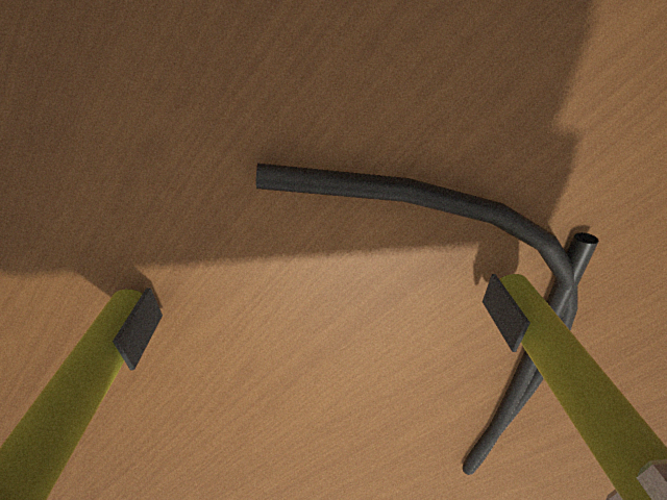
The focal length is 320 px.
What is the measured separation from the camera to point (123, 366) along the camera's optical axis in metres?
0.12

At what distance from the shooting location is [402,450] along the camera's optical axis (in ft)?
0.60

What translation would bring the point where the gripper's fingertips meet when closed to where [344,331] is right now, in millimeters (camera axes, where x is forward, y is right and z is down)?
(17, 7, 16)

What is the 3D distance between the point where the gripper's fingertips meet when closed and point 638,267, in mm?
110

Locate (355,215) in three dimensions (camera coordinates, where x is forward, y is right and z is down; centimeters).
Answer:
(9.2, 0.6, -1.0)

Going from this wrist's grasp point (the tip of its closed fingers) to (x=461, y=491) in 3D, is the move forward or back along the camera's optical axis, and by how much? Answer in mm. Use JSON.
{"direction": "forward", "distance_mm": 126}

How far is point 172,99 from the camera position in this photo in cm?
7.1

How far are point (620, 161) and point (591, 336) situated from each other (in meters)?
0.08

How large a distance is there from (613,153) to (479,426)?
0.489ft

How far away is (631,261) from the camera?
0.11 m

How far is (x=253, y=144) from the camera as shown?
0.08m

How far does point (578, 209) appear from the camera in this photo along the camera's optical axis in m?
0.10

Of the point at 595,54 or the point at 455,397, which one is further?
the point at 455,397

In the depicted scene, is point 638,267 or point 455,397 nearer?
point 638,267

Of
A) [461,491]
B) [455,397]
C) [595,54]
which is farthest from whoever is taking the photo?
[461,491]

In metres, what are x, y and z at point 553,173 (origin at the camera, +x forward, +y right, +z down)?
(0.089, 0.061, -0.021)

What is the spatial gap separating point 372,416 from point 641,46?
161mm

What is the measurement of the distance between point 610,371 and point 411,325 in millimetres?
109

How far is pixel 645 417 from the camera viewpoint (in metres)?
0.18

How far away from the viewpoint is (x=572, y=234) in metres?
0.10

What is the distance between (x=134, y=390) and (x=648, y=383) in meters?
0.24

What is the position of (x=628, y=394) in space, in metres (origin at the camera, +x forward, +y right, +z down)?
(0.166, 0.152, 0.074)

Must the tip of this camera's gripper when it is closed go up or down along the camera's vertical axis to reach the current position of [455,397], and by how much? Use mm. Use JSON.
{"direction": "down", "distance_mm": 56}

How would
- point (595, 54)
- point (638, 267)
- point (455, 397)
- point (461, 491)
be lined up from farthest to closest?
point (461, 491), point (455, 397), point (638, 267), point (595, 54)

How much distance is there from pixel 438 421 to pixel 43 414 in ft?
0.53

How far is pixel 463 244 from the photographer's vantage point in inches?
3.98
